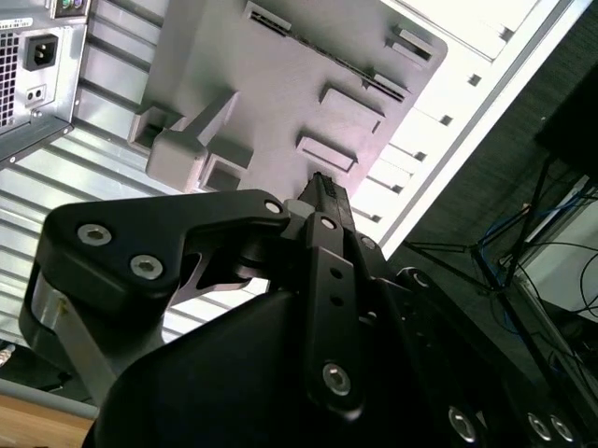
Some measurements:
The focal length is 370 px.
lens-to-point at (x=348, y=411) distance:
6 centimetres.
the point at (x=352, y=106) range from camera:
32 centimetres.
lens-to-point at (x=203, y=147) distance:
22 centimetres.
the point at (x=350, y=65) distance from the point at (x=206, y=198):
24 centimetres.
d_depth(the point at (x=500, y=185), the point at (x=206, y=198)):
115 centimetres.
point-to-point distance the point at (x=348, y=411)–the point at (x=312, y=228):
6 centimetres.
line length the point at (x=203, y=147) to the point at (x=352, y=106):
15 centimetres.
